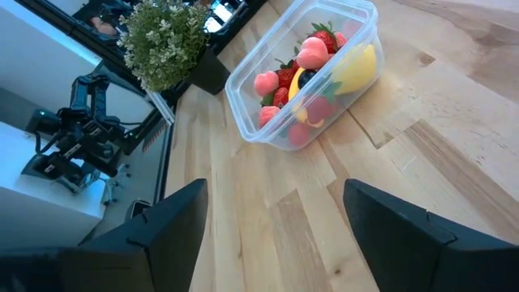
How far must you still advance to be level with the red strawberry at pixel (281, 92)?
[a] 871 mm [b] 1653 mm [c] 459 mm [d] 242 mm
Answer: [d] 242 mm
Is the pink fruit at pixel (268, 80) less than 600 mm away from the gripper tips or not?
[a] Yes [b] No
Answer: [a] Yes
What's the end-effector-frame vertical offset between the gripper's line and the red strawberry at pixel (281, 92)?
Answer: 1 mm up.
